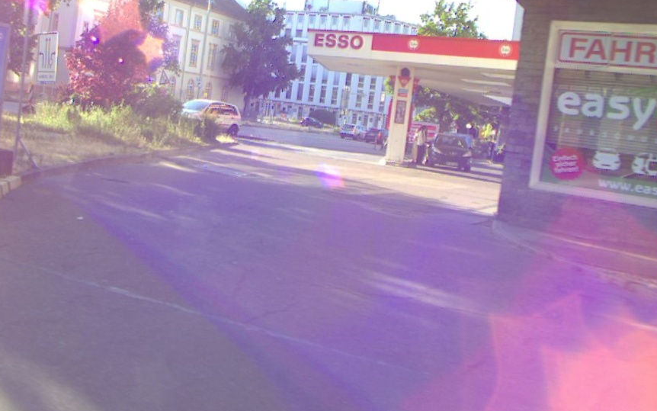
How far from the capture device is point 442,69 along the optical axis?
91.3 feet

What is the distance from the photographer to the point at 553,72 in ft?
37.9

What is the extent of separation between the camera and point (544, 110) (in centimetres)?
1162

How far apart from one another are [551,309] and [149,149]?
1135 centimetres

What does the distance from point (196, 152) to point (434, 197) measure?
6.71 m

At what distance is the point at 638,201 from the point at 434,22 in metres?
47.4

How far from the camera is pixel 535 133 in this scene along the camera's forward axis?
38.5 feet

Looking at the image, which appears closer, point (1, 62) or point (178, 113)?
point (1, 62)

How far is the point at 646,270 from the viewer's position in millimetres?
9227

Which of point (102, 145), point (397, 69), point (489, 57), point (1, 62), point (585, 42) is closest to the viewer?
point (1, 62)

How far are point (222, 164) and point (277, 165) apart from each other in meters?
2.54

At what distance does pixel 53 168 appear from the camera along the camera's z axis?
10.2 m

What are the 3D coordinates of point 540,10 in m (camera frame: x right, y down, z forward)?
(3.08, -2.81, 11.60)

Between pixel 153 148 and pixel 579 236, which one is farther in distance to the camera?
pixel 153 148

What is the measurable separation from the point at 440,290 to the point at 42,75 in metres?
26.8

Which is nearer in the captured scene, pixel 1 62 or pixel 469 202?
pixel 1 62

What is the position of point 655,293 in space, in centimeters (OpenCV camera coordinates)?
(298, 76, 776)

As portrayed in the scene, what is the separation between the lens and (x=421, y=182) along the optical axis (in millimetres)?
20556

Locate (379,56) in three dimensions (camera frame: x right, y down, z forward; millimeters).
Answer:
(1707, -5030, 26670)

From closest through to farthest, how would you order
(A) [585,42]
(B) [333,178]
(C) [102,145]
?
(A) [585,42], (C) [102,145], (B) [333,178]

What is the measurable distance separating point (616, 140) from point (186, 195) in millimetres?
6218

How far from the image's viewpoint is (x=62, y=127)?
18072mm

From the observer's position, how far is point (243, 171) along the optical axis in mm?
16185
